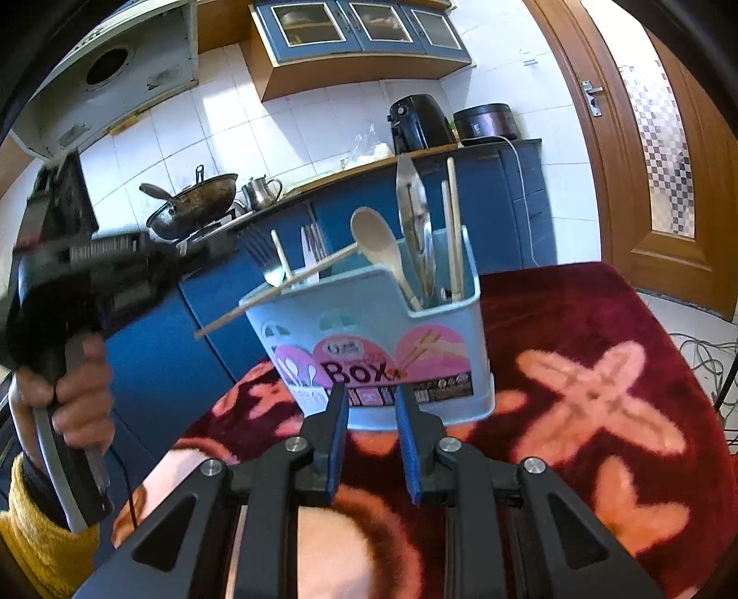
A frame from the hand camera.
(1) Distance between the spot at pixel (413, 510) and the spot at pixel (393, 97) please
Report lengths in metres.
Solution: 1.664 meters
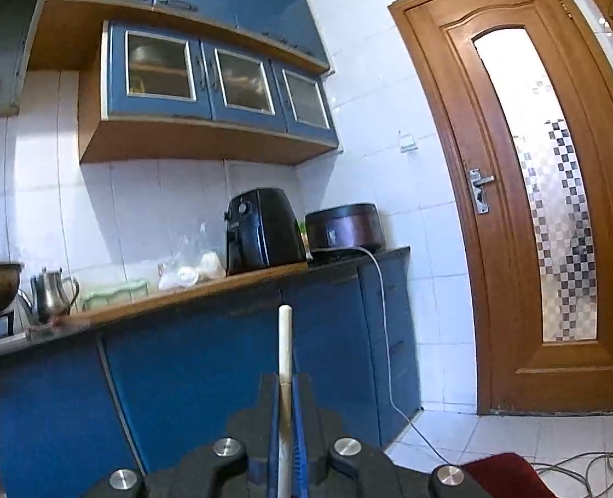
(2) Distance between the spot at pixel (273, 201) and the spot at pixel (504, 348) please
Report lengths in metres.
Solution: 1.095 meters
